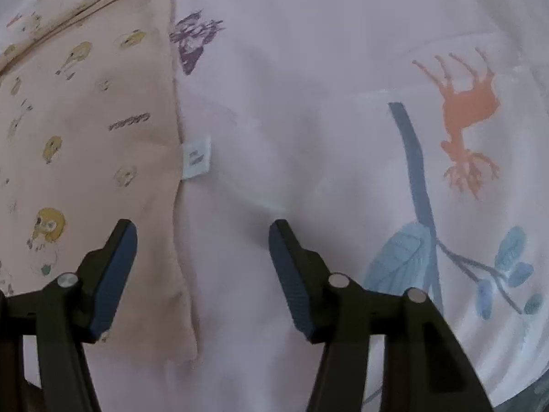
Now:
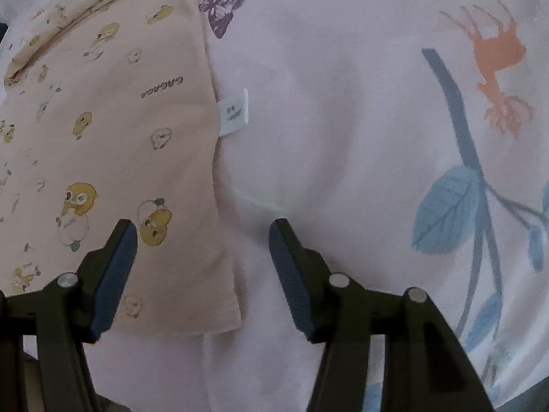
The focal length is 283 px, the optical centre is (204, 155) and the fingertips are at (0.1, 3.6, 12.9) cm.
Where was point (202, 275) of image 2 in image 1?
[161, 312]
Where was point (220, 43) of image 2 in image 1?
[188, 80]
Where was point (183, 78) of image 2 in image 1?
[150, 114]
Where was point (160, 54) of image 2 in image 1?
[130, 84]
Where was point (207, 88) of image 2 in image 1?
[172, 128]
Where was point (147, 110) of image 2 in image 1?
[114, 144]
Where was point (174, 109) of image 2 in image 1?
[139, 147]
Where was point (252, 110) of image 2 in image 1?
[214, 157]
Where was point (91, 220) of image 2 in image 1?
[61, 247]
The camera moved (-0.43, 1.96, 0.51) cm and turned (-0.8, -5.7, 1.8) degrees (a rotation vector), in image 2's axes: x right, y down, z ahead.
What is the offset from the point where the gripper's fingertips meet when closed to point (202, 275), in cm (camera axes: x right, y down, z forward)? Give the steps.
Match in image 1: (161, 312)
Lens distortion: too large to triangulate
Estimated depth ≈ 11.6 cm
Right of the camera ≈ -0.1 cm
Down from the camera ≈ 5.3 cm
From the fingertips = (right, down, depth) − fingertips = (-0.1, 5.3, 11.6) − (0.1, 3.6, 12.9) = (-0.2, 1.7, -1.3) cm
Would closing now pinch that exact spot? maybe
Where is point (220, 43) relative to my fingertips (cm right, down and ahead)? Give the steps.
Match in image 1: (188, 80)
Lens distortion: too large to triangulate
Estimated depth ≈ 15.8 cm
Right of the camera ≈ 1.0 cm
Down from the camera ≈ -6.6 cm
From the fingertips = (right, down, depth) − fingertips = (1.0, -6.6, 15.8) − (0.1, 3.6, 12.9) = (0.9, -10.2, 2.9) cm
Would closing now pinch that exact spot? no
